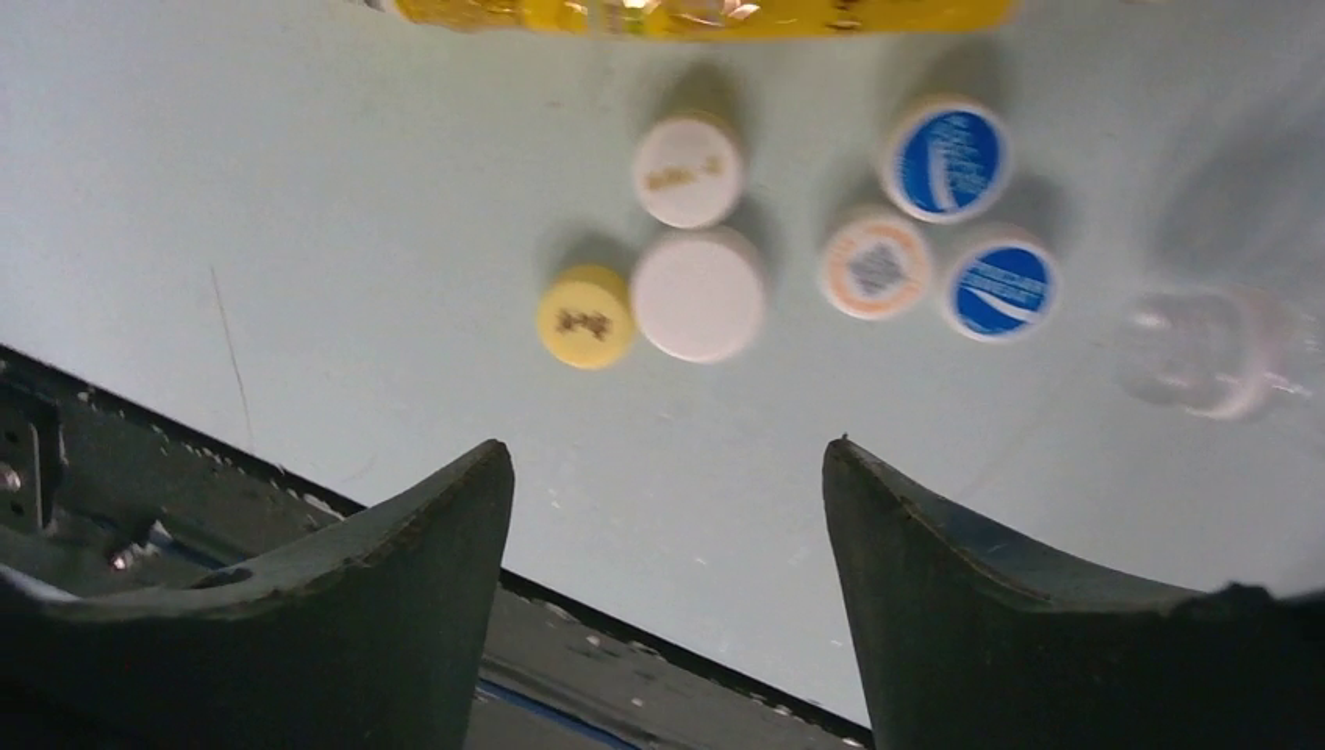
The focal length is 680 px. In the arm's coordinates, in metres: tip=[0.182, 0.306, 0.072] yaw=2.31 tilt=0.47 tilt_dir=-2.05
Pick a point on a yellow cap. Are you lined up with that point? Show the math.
Yellow cap: at (586, 324)
Spot straight below the gripper: (699, 354)
Offset right in the image ≈ -0.034 m
Offset up in the image ≈ 0.009 m
Image right, in the arm's axes = (cos(yaw), sin(yaw)) = (cos(2.31), sin(2.31)) = (-0.674, 0.739)
Image up, in the arm's axes = (-sin(yaw), cos(yaw)) = (-0.739, -0.674)
Move = offset right × image right + offset up × image up = -0.034 × (-0.674, 0.739) + 0.009 × (-0.739, -0.674) = (0.016, -0.031) m
Goal = tip + move = (0.182, 0.306) + (0.016, -0.031) = (0.198, 0.275) m
Length of the move = √(0.016² + (-0.031)²) = 0.035 m
Lined up (within 0.02 m)? 0.035 ≥ 0.02, so no
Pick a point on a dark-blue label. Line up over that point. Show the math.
Dark-blue label: at (1005, 280)
Spot straight below the gripper: (699, 354)
Offset right in the image ≈ 0.079 m
Offset up in the image ≈ 0.028 m
Image right, in the arm's axes = (cos(yaw), sin(yaw)) = (cos(2.31), sin(2.31)) = (-0.674, 0.739)
Image up, in the arm's axes = (-sin(yaw), cos(yaw)) = (-0.739, -0.674)
Move = offset right × image right + offset up × image up = 0.079 × (-0.674, 0.739) + 0.028 × (-0.739, -0.674) = (-0.074, 0.040) m
Goal = tip + move = (0.182, 0.306) + (-0.074, 0.040) = (0.108, 0.346) m
Length of the move = √((-0.074)² + 0.040²) = 0.084 m
Lined up before moving (within 0.02 m)? 0.084 ≥ 0.02, so no
